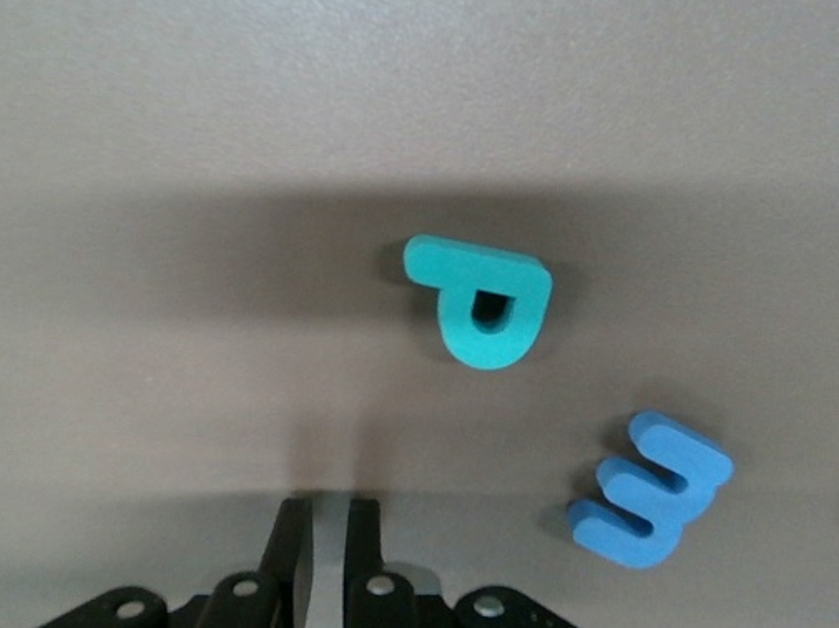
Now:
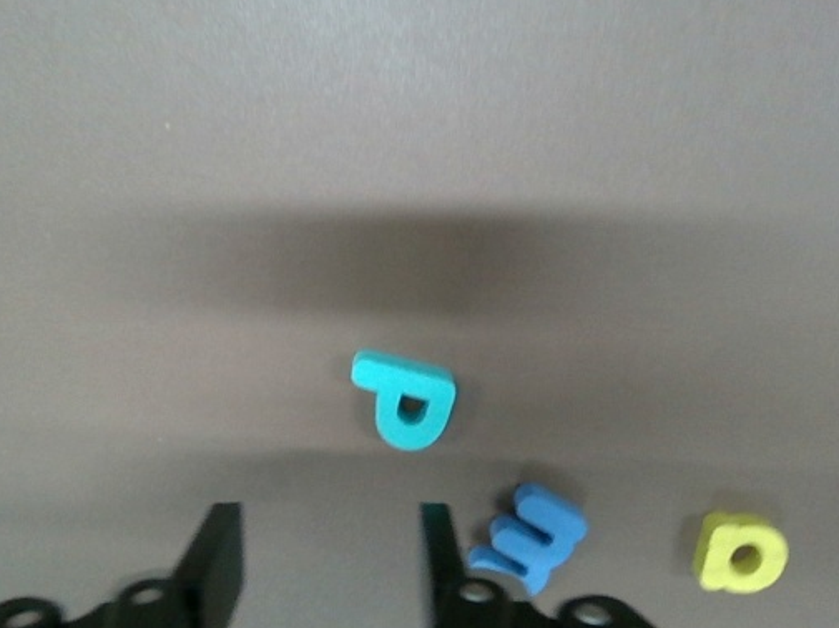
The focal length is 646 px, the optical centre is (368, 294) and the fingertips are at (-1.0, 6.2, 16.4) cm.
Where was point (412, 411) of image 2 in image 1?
[492, 314]
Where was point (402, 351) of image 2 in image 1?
[474, 235]
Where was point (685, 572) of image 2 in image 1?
out of view
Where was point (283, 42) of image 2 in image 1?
out of view
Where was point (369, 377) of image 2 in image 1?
[430, 269]
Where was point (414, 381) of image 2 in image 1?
[493, 271]
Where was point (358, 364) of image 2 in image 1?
[413, 252]
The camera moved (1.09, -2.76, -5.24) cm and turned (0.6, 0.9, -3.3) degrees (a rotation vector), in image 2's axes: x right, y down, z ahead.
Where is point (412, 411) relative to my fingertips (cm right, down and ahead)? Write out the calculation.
In image 1: (492, 314)
Lens distortion: small
Without the rotation = (492, 314) rotated by (-0.6, -0.9, 3.3) degrees = (480, 328)
Parallax in y = 328 - 411 = -83 px
Pixels from centre = 328 - 294 = 34 px
Depth = (focal length · move down - pixels from centre · move ahead) / parallax = (646 · (-2.76) - 34 · (-5.24)) / (-83) = (-1782.96 - (-178.16)) / (-83) = -1604.8 / (-83) = 19.3 cm
Right of the camera = (x - centre x) · depth / focal length = (412 - 368) · 19.3 / 646 = 1.3 cm
Down from the camera = (y - centre y) · depth / focal length = (411 - 294) · 19.3 / 646 = 3.5 cm
Offset = (right, down, depth) - fingertips = (1.3, 3.5, 19.3) - (-1.0, 6.2, 16.4) = (2.3, -2.7, 2.9) cm
Between the fingers? no
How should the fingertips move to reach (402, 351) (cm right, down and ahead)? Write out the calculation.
In image 1: (474, 235)
Lens distortion: small
Without the rotation = (474, 235) rotated by (-0.6, -0.9, 3.3) degrees = (467, 248)
Parallax in y = 248 - 351 = -103 px
Pixels from centre = 248 - 294 = -46 px
Depth = (focal length · move down - pixels from centre · move ahead) / parallax = (646 · (-2.76) - (-46) · (-5.24)) / (-103) = (-1782.96 - 241.04) / (-103) = -2024 / (-103) = 19.7 cm
Right of the camera = (x - centre x) · depth / focal length = (402 - 368) · 19.7 / 646 = 1.0 cm
Down from the camera = (y - centre y) · depth / focal length = (351 - 294) · 19.7 / 646 = 1.7 cm
Offset = (right, down, depth) - fingertips = (1.0, 1.7, 19.7) - (-1.0, 6.2, 16.4) = (2.0, -4.5, 3.3) cm
Between the fingers? no
